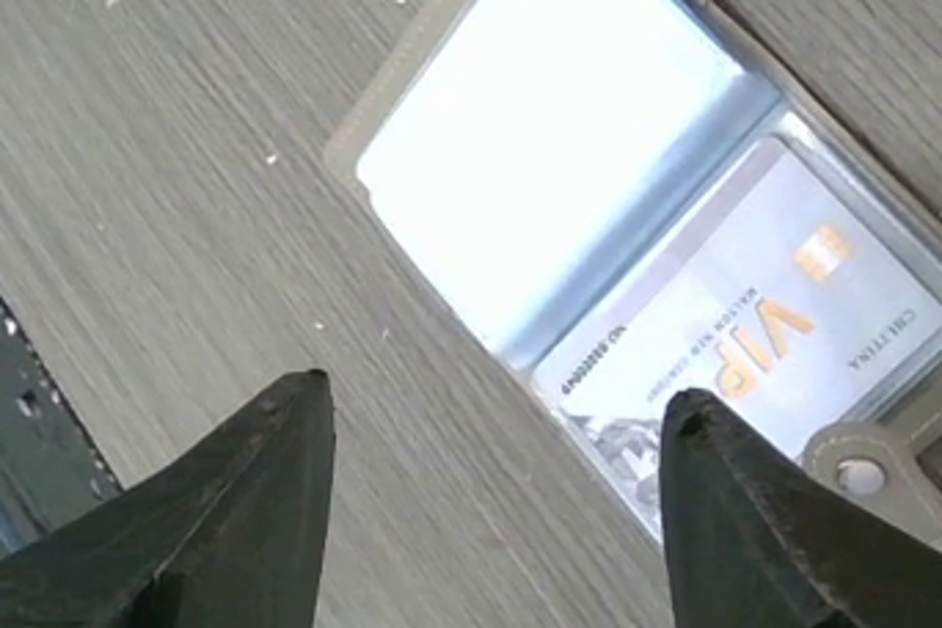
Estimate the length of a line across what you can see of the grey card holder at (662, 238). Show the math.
Physical span ≈ 9.8 cm
Edges: (532, 394), (820, 106)
Span in pixels = sqrt((820 - 532)^2 + (394 - 106)^2) = 407 px
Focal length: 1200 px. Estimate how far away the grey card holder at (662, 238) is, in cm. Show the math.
Depth = focal length * physical span / span in pixels = 1200 * 9.8 / 407 = 28.9 cm
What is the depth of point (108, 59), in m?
0.371
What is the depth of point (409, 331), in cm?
32.4
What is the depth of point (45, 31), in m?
0.385
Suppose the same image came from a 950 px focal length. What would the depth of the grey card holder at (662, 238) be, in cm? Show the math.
Depth = focal length * physical span / span in pixels = 950 * 9.8 / 407 = 22.9 cm
